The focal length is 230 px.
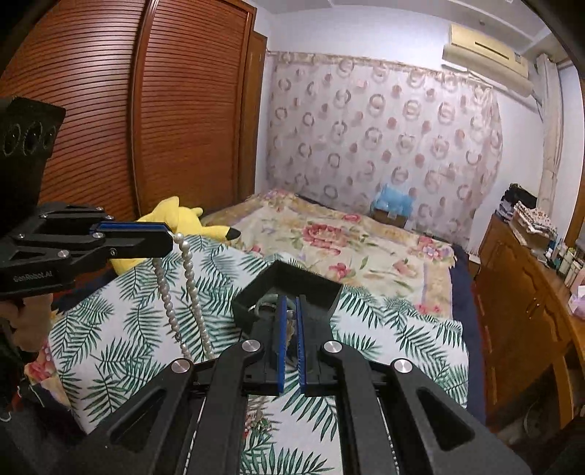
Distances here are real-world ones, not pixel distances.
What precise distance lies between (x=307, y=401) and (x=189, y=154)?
1196 millimetres

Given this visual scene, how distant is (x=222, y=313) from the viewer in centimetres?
35.5

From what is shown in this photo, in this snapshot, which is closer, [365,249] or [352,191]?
[365,249]

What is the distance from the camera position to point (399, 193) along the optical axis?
1849mm

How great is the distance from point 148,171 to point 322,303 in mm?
970

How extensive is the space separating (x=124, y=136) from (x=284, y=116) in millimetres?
1726

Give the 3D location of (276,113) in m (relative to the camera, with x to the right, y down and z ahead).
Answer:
(-0.150, -1.389, 2.061)

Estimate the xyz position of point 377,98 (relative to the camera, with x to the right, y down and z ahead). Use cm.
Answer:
(75.9, -130.9, 157.4)

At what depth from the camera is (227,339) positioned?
312 mm

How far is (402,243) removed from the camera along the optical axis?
47.75 inches

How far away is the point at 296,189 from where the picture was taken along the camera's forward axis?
92.31 inches

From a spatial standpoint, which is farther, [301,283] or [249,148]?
[249,148]

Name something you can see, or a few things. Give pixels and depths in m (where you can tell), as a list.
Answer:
- pale green bangle (269, 301)
- open square black box (293, 283): 0.398 m

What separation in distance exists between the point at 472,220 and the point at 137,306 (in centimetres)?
231.8

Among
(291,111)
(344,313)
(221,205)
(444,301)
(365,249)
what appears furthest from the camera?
(291,111)

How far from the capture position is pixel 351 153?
191.7 centimetres

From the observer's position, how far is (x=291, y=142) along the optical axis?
213.5 cm

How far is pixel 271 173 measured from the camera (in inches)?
94.95
